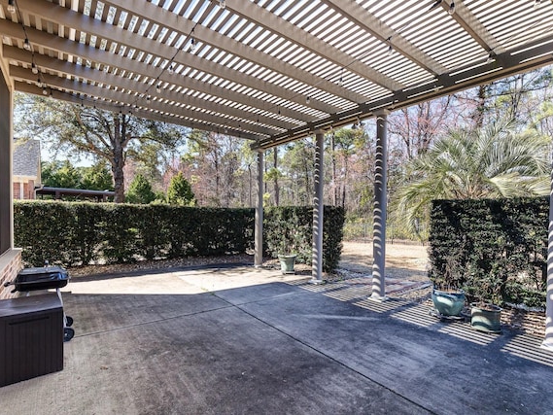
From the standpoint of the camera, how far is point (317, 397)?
7.86 feet

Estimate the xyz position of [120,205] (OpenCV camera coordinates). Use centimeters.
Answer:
(-403, -5, 770)

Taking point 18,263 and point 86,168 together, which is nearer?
point 18,263

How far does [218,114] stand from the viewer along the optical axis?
19.6 feet

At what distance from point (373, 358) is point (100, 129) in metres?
11.8

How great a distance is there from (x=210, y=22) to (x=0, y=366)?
3832 millimetres

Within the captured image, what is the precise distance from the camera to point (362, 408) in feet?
7.37

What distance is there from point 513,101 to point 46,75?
14.4m

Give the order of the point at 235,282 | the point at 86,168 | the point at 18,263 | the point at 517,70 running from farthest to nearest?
1. the point at 86,168
2. the point at 235,282
3. the point at 18,263
4. the point at 517,70

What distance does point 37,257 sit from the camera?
6.63 m

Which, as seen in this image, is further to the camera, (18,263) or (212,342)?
(18,263)

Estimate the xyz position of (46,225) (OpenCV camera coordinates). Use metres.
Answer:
(-5.18, 0.41, 6.69)

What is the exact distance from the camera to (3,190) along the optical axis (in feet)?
13.8

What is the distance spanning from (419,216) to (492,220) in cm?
158

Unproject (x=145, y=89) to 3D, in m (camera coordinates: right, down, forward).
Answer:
(-2.11, -1.90, 4.78)

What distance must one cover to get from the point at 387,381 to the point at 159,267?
6479 millimetres

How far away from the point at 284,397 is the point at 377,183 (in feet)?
12.4

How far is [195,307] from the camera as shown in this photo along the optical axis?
15.2 ft

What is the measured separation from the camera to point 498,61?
11.9 feet

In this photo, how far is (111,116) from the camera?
36.1ft

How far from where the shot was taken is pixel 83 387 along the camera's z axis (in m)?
2.51

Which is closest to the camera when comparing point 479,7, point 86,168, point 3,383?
point 3,383

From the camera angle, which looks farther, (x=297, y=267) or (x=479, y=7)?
(x=297, y=267)
